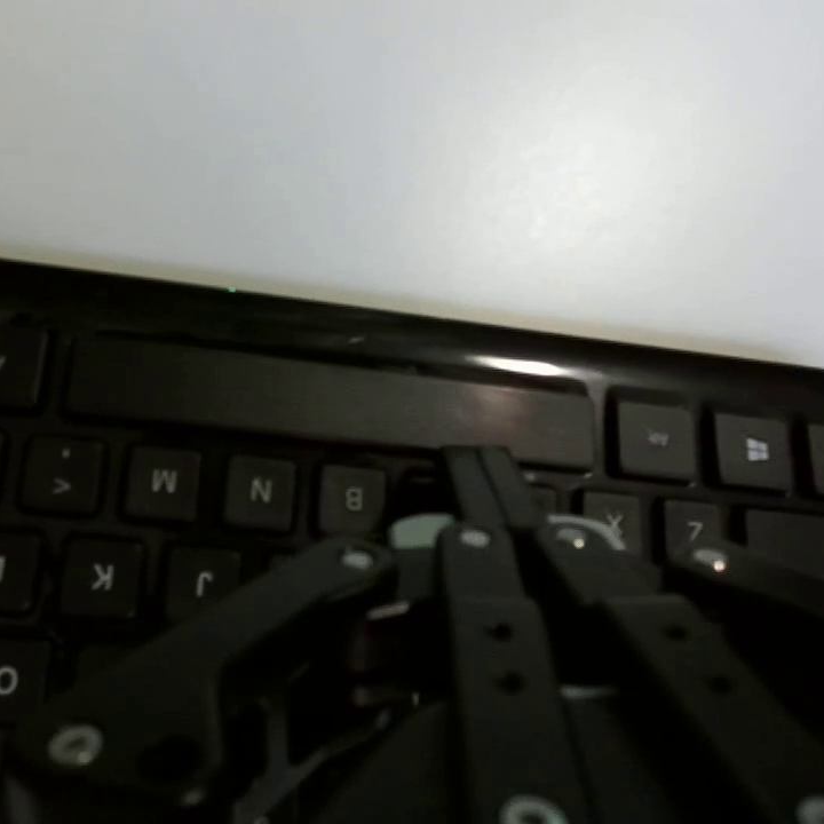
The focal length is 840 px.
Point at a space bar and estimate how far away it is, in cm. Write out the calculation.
Position in the image: (139, 379)
Edge pixels: (71, 373), (591, 430)
Size in pixels = sqrt((591 - 71)^2 + (430 - 373)^2) = 523 px
Actual size: about 11.0 cm
Depth = focal length * actual size / size in pixels = 840 * 11.0 / 523 = 17.7 cm
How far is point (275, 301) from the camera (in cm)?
18.0
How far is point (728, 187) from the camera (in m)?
0.221
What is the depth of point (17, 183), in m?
0.188
